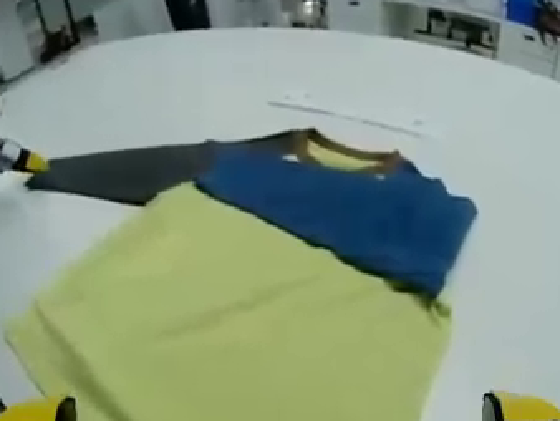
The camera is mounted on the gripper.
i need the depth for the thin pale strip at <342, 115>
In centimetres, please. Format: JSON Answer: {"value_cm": 53.5}
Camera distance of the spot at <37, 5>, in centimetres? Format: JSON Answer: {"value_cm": 396.6}
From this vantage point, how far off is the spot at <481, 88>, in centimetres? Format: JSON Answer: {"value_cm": 62.5}
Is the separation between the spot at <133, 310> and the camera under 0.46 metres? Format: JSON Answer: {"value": true}
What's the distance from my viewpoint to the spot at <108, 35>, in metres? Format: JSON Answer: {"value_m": 1.822}
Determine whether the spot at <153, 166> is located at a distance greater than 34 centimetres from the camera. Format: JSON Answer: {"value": true}
